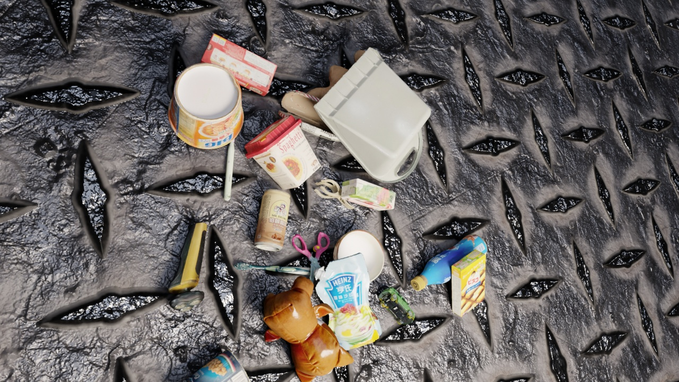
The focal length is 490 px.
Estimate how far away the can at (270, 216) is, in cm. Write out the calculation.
Edge pixels: (278, 189), (266, 250)
Real span: about 12.7 cm
Span in pixels = sqrt((278 - 266)^2 + (250 - 189)^2) = 62 px
Depth = focal length * real span / span in pixels = 490 * 12.7 / 62 = 100.4 cm
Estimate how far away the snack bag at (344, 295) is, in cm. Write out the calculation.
Edge pixels: (335, 259), (360, 346)
Real span: about 18.4 cm
Span in pixels = sqrt((360 - 335)^2 + (346 - 259)^2) = 91 px
Depth = focal length * real span / span in pixels = 490 * 18.4 / 91 = 99.1 cm
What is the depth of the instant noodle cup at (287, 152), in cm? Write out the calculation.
Edge pixels: (265, 128), (306, 180)
Real span: about 13.7 cm
Span in pixels = sqrt((306 - 265)^2 + (180 - 128)^2) = 66 px
Depth = focal length * real span / span in pixels = 490 * 13.7 / 66 = 101.7 cm
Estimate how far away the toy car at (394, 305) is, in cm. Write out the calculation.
Edge pixels: (382, 290), (411, 322)
Real span: about 9.4 cm
Span in pixels = sqrt((411 - 382)^2 + (322 - 290)^2) = 43 px
Depth = focal length * real span / span in pixels = 490 * 9.4 / 43 = 107.1 cm
